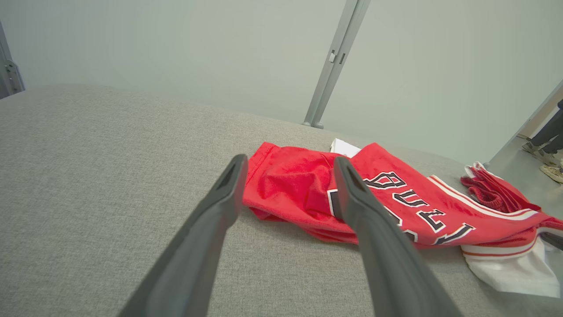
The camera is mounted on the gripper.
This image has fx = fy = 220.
Question: From this vantage point, how far off is pixel column 461, row 42?
Answer: Approximately 67.0 cm

Question: Camera distance of pixel column 327, row 169?
Answer: Approximately 27.8 cm

Question: Is pixel column 47, row 96 or is pixel column 348, row 102 the farther one from the camera?
Answer: Pixel column 348, row 102

